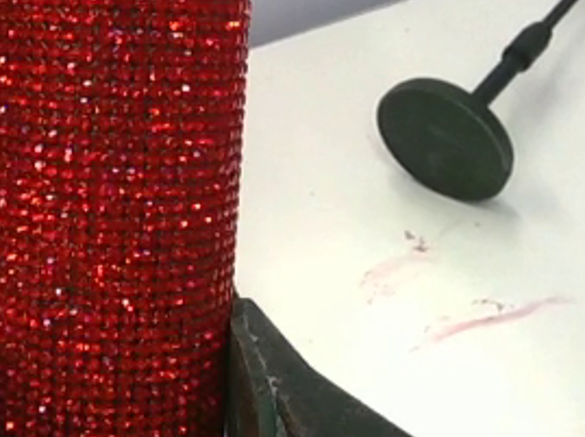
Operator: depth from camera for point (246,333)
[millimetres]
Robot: Maybe 120 mm.
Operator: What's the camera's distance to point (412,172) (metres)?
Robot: 0.713 m or so.
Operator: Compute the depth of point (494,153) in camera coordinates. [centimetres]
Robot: It's about 63.3 cm away.
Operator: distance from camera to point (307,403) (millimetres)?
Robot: Maybe 95 mm.
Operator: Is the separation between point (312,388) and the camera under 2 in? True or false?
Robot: False.
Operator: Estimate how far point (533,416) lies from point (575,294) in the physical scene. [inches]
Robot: Best guess: 3.8 in.
